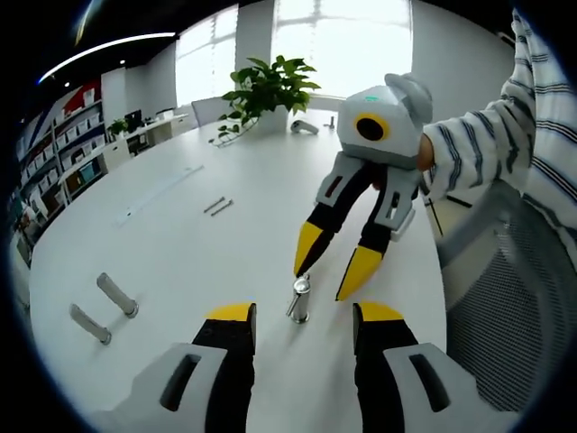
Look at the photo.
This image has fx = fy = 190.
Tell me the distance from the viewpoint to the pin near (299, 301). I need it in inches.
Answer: 5.5 in, roughly.
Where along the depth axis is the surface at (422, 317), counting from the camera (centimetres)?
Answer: 17.0 cm.
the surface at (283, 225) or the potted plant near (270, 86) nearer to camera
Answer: The surface at (283, 225) is the nearer one.
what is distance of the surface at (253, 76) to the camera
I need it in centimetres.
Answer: Its depth is about 59.6 cm.
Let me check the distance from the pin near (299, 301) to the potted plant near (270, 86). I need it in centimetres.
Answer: About 76.3 cm, straight-line.
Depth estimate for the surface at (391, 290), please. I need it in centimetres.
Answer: It's 20.3 cm away.
